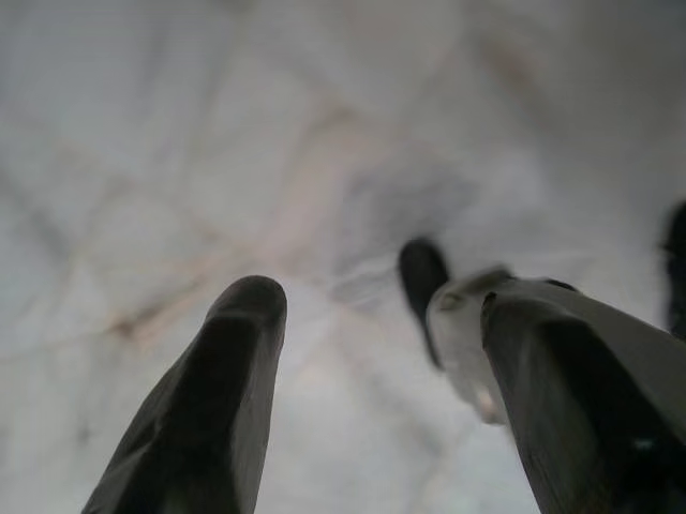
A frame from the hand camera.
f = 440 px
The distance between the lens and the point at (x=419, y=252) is 60cm.
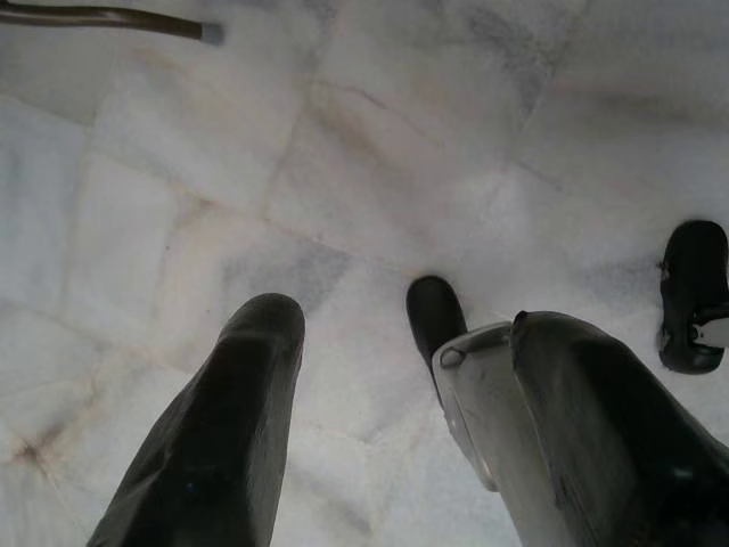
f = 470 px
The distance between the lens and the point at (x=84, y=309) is 67cm.
